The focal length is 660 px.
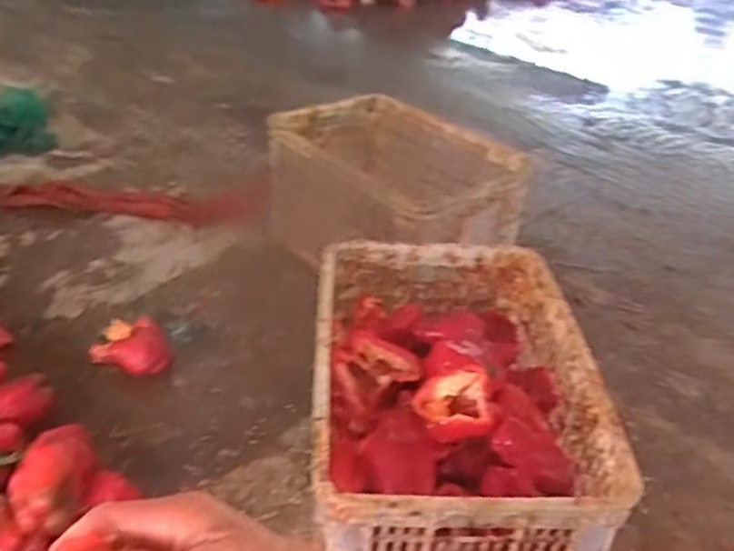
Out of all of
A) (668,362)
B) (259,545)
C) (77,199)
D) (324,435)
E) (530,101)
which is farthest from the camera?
(530,101)

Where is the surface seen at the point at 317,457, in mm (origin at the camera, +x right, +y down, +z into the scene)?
(-54, 199, 719)

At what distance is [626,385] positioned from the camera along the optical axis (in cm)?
131.5

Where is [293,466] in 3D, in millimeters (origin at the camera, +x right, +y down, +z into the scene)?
(-120, 313, 1076)

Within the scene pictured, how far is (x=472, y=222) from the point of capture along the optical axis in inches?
51.14

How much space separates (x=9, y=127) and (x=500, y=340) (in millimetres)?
1609

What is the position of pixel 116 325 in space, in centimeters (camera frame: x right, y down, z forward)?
(-48.9, 9.8, 128.3)

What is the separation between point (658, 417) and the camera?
4.108 feet

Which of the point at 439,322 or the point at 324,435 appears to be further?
the point at 439,322

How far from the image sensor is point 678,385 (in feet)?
4.362

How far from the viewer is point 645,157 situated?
241.7 centimetres

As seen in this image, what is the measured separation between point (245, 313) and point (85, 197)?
609 millimetres

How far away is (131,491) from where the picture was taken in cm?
96.4

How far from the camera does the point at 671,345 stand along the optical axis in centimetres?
141.8

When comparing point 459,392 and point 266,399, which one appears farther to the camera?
point 266,399

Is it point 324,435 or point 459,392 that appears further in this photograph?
point 459,392

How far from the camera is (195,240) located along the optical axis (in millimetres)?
1625

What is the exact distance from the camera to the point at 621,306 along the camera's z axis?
1584 millimetres

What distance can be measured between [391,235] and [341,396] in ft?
1.396

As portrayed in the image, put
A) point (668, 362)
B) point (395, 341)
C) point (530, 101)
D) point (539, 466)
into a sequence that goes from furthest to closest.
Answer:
point (530, 101) > point (668, 362) > point (395, 341) > point (539, 466)

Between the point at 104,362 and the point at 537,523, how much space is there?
86.5 cm

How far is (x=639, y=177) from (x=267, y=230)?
140.0 cm

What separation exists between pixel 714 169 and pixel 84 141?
2.144 metres
